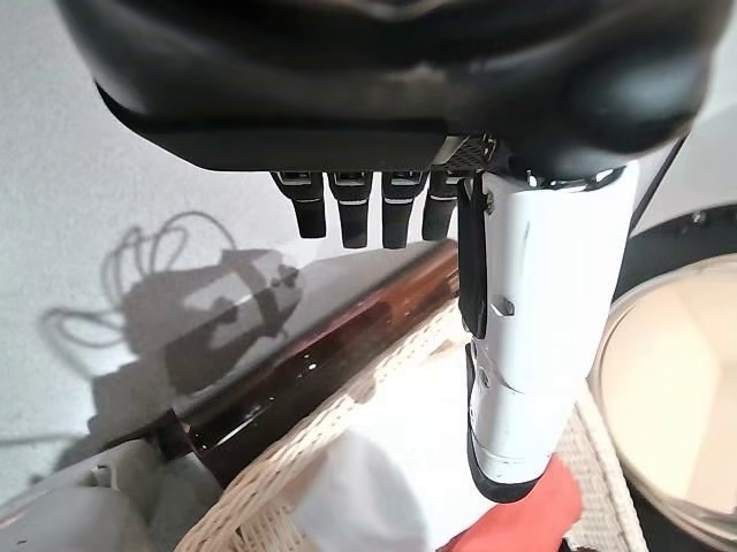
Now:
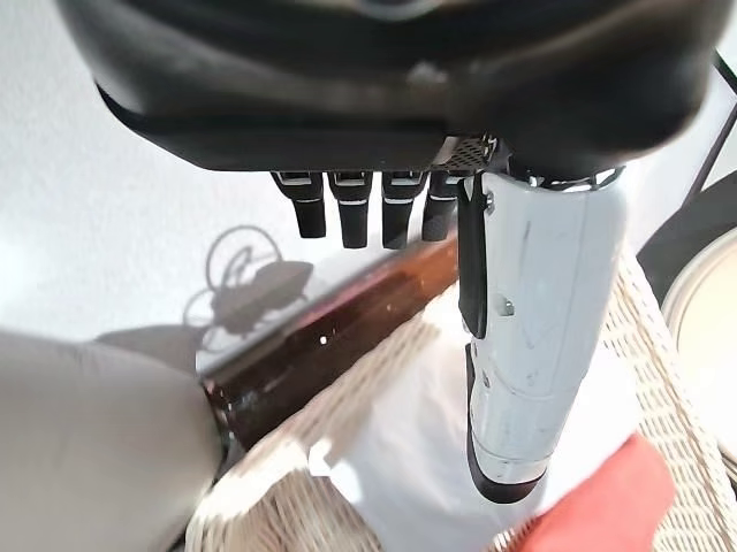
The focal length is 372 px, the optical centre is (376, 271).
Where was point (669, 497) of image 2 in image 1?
[577, 505]
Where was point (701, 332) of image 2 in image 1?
[619, 361]
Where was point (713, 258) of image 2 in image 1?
[631, 301]
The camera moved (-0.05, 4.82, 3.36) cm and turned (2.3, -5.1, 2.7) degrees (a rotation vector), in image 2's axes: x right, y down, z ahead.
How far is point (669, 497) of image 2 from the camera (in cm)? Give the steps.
In image 1: (577, 505)
Lens distortion: small
Without the rotation = (577, 505) rotated by (-2.3, 5.1, -2.7) degrees = (641, 529)
Disparity in y = 529 - 497 = 32 px
Pixels from centre = 529 - 271 = 258 px
Depth = (focal length * move down - pixels from centre * move ahead) / disparity = (372 * 4.82 - 258 * 3.36) / 32 = (1793.04 - 866.88) / 32 = 926.16 / 32 = 28.9 cm
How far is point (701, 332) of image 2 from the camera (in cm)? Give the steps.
In image 1: (619, 361)
Lens distortion: small
Without the rotation = (619, 361) rotated by (-2.3, 5.1, -2.7) degrees = (677, 370)
Disparity in y = 370 - 332 = 38 px
Pixels from centre = 370 - 271 = 99 px
Depth = (focal length * move down - pixels from centre * move ahead) / disparity = (372 * 4.82 - 99 * 3.36) / 38 = (1793.04 - 332.64) / 38 = 1460.4 / 38 = 38.4 cm
